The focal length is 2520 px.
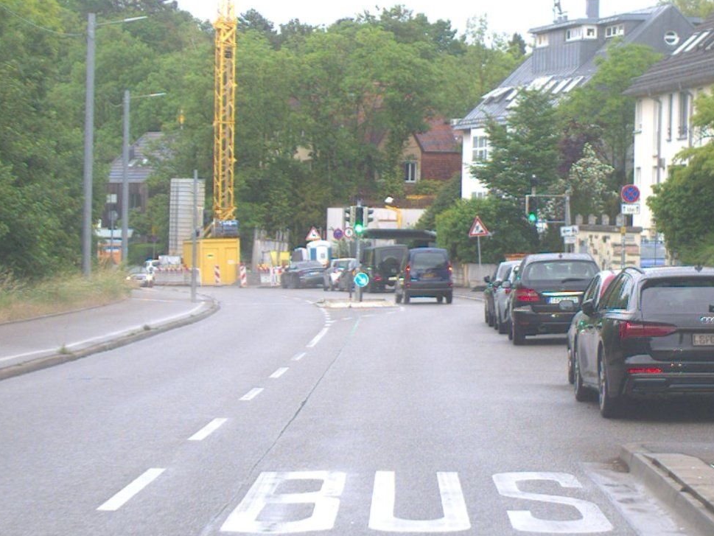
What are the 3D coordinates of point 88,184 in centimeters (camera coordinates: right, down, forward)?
(-835, -256, 7827)

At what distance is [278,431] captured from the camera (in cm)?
2278

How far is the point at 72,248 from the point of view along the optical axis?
235 ft

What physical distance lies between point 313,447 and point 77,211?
52.0 m

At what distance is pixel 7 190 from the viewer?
6110cm

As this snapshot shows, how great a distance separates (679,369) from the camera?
2336cm

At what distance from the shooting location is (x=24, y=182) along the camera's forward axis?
63.1 meters

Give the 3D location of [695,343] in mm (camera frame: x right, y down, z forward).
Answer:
(3105, 695, 23291)

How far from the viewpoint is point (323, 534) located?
46.3 feet

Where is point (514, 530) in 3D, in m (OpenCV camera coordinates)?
(0.91, 1.50, 14.52)

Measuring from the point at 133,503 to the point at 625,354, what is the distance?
9.85 metres

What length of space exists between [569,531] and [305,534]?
60.1 inches

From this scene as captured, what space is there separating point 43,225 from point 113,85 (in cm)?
1683

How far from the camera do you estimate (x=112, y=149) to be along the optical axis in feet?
259

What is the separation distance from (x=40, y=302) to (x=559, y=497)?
40.9 m

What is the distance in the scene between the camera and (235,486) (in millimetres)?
17034

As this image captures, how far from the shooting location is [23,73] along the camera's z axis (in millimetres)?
78889

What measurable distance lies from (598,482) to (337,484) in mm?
1954
